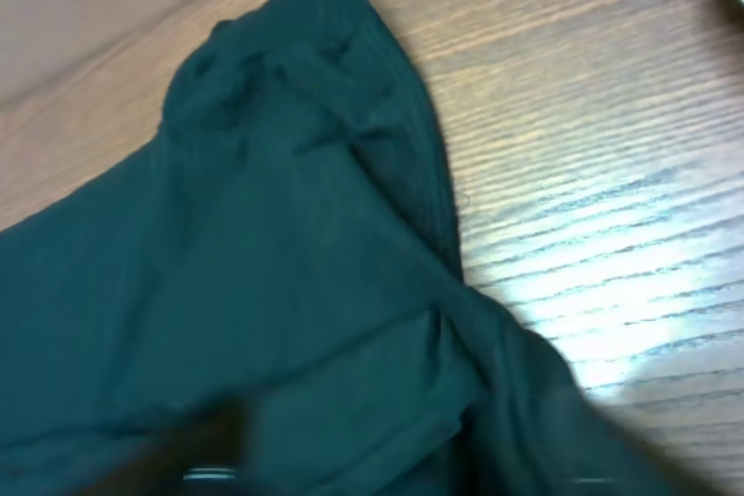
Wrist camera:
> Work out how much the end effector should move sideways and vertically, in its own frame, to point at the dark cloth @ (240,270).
9.8 cm left, then 5.5 cm down
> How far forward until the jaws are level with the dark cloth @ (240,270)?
approximately 16.9 cm
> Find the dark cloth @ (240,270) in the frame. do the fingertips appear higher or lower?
lower
